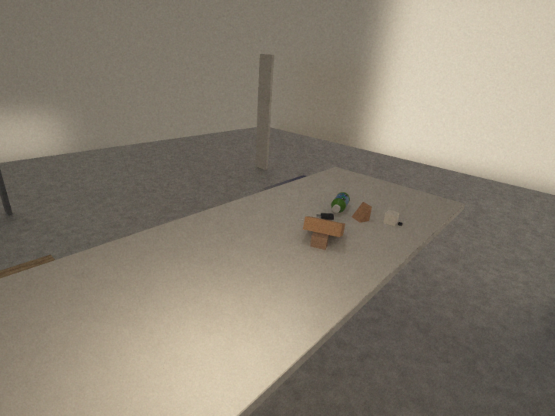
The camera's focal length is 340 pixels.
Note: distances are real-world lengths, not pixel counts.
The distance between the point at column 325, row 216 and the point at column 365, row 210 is 0.157 m.
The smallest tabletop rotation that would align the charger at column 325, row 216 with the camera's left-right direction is 0°.
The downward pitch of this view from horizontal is 24°.
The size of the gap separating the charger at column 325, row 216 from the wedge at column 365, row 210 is 0.078 m.
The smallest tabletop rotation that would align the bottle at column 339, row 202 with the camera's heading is 21°.
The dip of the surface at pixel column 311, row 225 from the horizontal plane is 66°.
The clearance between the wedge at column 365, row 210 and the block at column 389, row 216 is 0.053 m.
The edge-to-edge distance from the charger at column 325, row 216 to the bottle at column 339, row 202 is 0.016 m.
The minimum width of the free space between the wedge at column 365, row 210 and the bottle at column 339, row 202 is 0.040 m.
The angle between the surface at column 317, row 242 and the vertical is 0°.
